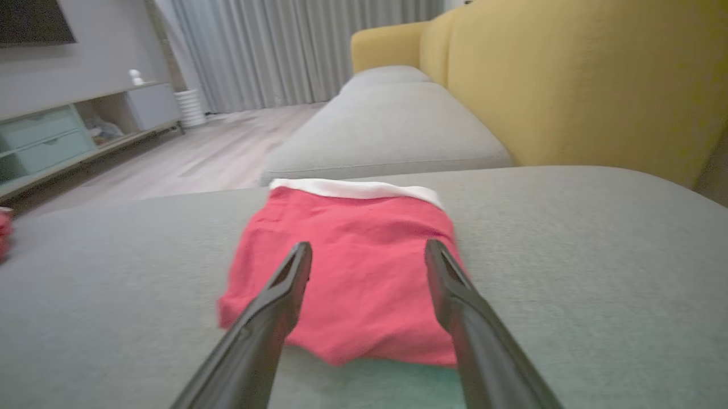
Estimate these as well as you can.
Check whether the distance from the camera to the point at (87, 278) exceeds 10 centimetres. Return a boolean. True
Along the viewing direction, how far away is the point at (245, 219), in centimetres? Along the camera's viewing axis, the point at (245, 219) is 32.2 centimetres out.
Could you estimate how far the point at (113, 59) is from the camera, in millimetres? The estimated depth of the point at (113, 59) from the camera is 2334 millimetres.
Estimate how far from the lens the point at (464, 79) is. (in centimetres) In this image, the depth of the point at (464, 79) is roughly 106.3 centimetres.
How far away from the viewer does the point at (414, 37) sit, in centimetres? The estimated depth of the point at (414, 37) from the camera is 234.2 centimetres.
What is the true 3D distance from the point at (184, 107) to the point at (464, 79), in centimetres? Going straight from the point at (184, 107) to the point at (464, 79) covers 296.1 centimetres.
